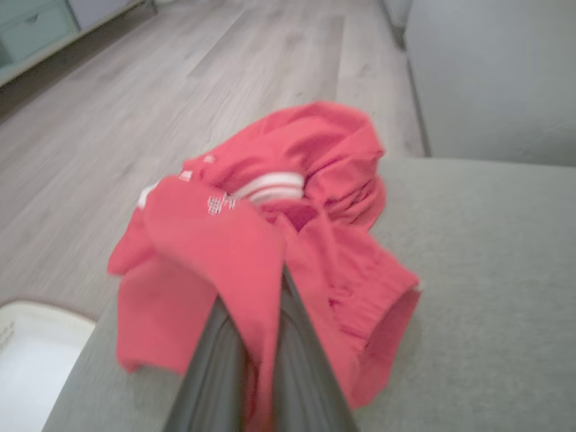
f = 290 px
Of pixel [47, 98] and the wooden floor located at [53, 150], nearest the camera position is the wooden floor located at [53, 150].
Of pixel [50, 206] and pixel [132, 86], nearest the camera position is pixel [50, 206].
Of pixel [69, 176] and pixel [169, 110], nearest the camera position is pixel [69, 176].
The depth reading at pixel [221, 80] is 4.6 feet.
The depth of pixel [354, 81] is 4.2 feet.
